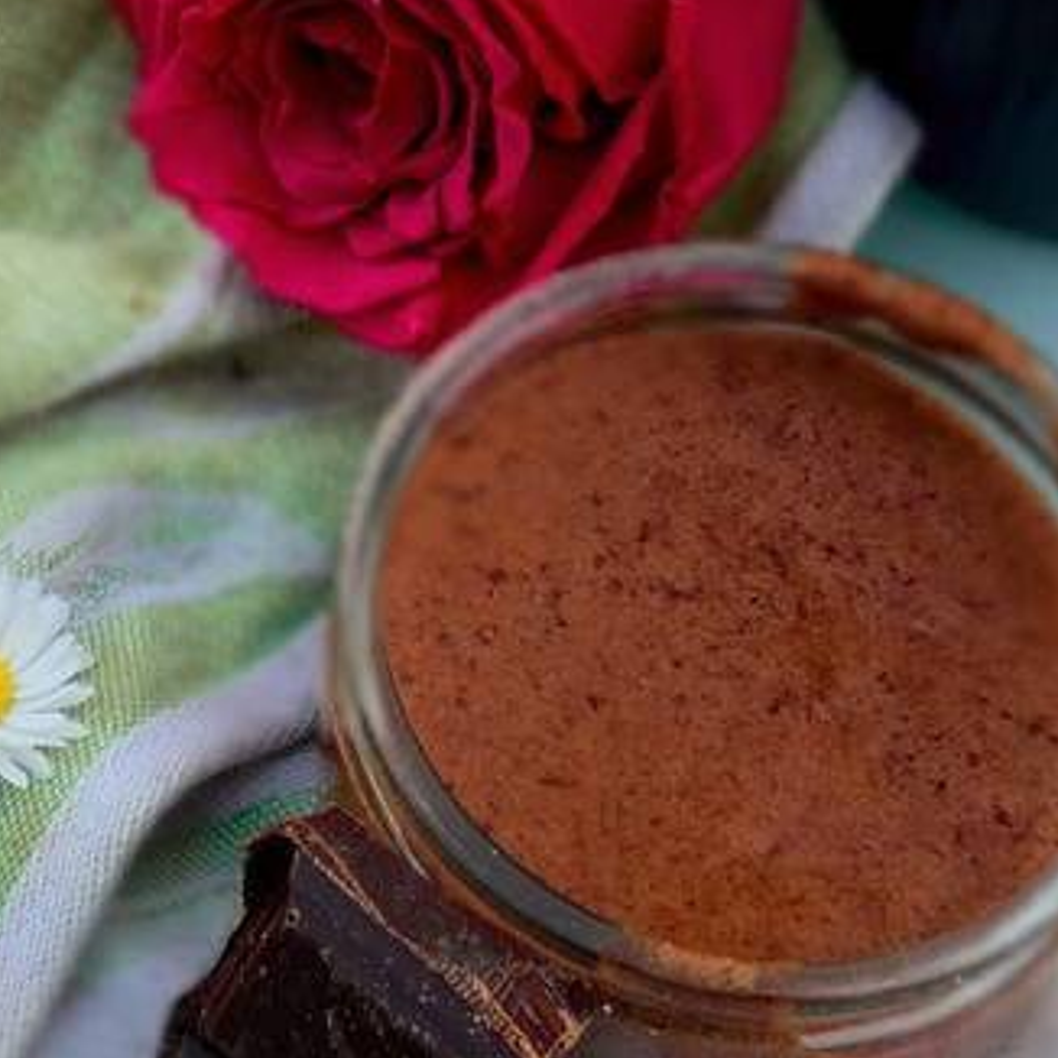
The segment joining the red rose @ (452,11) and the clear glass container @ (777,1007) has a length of 10 centimetres.
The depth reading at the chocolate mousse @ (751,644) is 42 centimetres.
